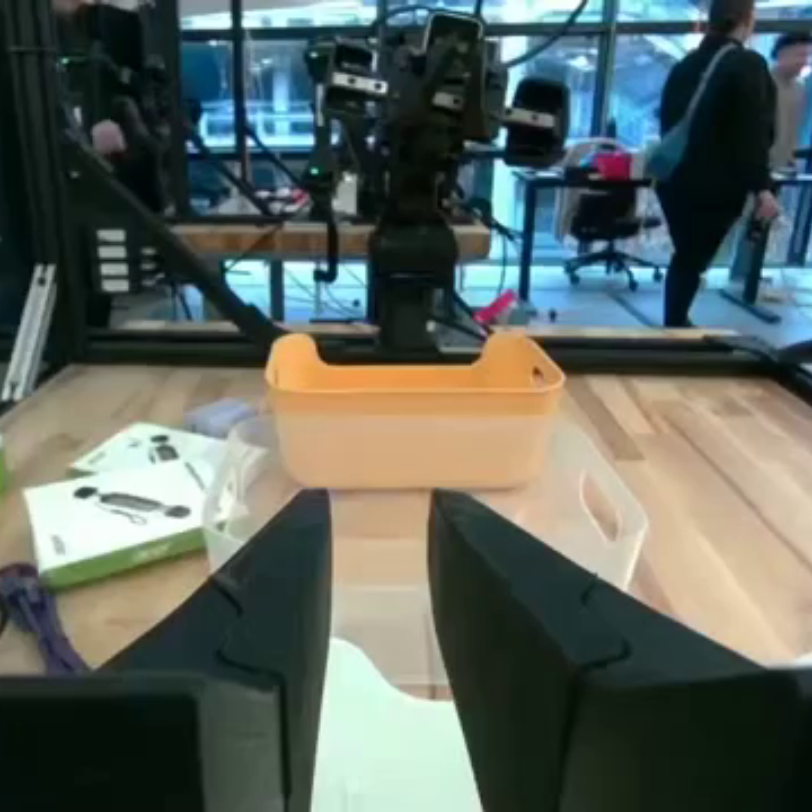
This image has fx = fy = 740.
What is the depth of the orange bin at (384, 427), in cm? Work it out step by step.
Real size: about 18.6 cm
Edges: (272, 412), (558, 409)
Apparent size = sqrt((558 - 272)^2 + (412 - 409)^2) = 286 px
Depth = focal length * real size / apparent size = 740 * 18.6 / 286 = 48.1 cm
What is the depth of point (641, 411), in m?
0.649
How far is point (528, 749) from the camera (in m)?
0.072
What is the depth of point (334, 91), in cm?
54.7
